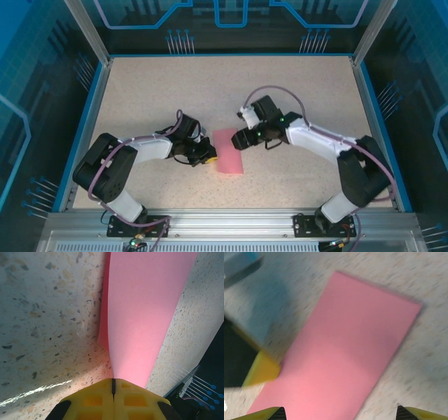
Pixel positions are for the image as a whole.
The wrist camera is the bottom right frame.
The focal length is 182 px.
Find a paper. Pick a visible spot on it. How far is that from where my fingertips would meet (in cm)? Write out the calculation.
Where the fingertips would meet: at (341, 416), depth: about 9.3 cm
Paper: at (342, 360), depth: about 18.4 cm
Forward = object depth - fingertip depth = 18.4 - 9.3 = 9.1 cm
Right of the fingertips: about 0.3 cm
Down from the fingertips: about -2.2 cm
Straight-line distance = sqrt(forward^2 + right^2 + down^2) = sqrt(9.1^2 + 0.3^2 + (-2.2)^2) = 9.4 cm
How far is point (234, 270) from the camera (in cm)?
13.9
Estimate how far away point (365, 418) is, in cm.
17.2
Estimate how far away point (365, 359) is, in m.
0.18
